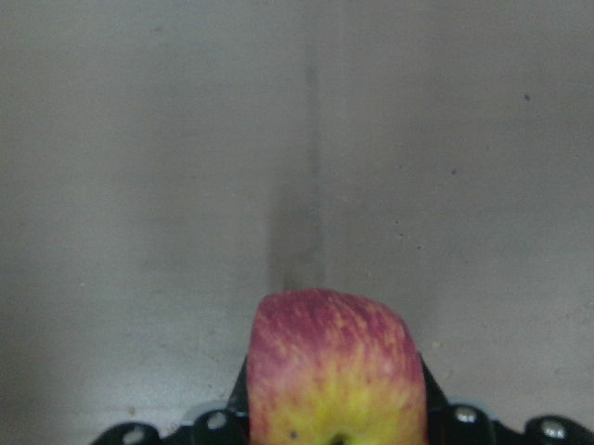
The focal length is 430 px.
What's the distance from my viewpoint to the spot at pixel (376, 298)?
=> The spot at pixel (376, 298) sits about 0.193 m away.
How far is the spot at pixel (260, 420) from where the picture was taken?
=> Approximately 0.112 m.
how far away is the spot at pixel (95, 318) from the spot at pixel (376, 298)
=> Best guess: 0.126 m.
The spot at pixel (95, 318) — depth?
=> It's about 0.192 m away.
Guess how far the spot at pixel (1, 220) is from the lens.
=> Its depth is about 0.192 m.
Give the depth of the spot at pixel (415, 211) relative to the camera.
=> Around 0.193 m.
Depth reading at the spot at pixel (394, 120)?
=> It's roughly 0.193 m from the lens.
